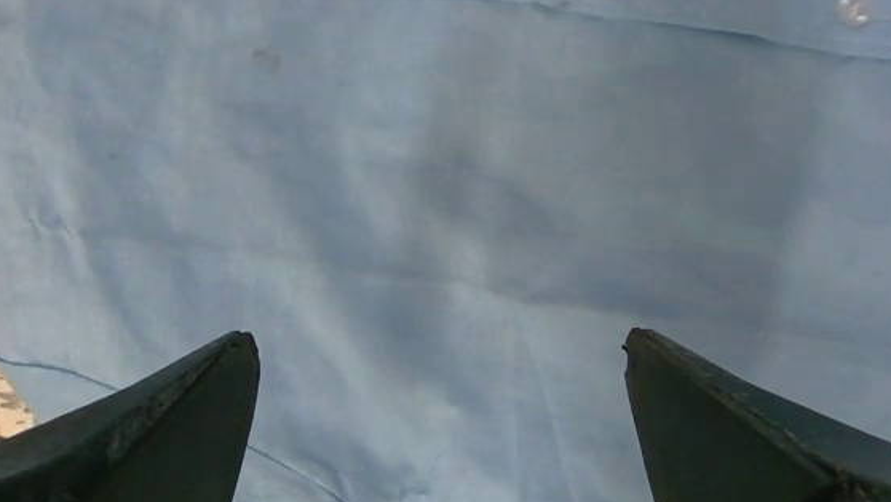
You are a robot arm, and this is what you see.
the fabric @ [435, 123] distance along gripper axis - 149 mm
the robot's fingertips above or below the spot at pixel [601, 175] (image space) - below
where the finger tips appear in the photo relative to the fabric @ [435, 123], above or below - below
